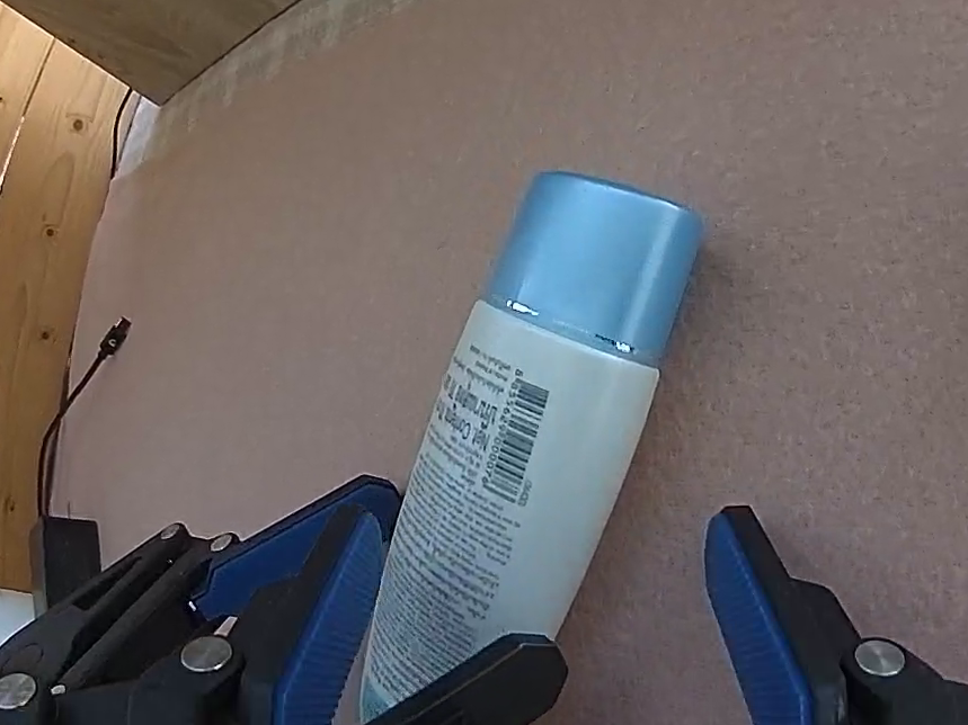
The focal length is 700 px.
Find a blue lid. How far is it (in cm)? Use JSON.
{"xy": [595, 257], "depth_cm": 12.3}
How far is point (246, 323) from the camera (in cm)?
25.5
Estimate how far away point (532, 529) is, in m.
0.122
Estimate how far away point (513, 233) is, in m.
0.138
